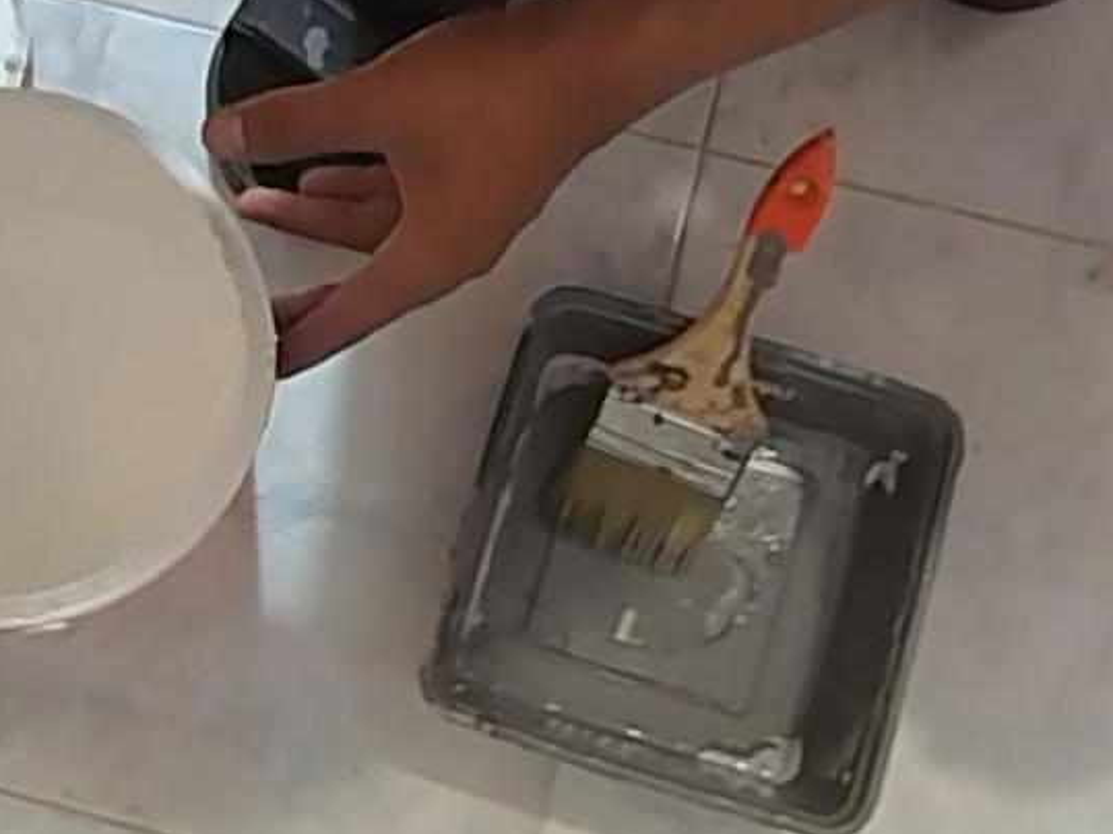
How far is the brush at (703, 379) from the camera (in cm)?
55.4
